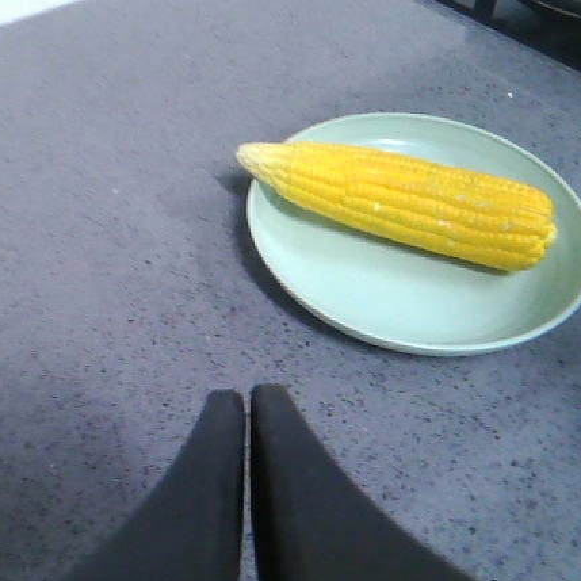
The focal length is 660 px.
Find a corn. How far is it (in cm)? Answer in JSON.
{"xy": [492, 221], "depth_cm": 35.8}
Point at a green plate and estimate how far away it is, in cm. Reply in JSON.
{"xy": [401, 298], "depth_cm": 36.7}
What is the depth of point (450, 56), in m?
0.563
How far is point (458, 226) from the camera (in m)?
0.362
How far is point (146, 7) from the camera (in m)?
0.615
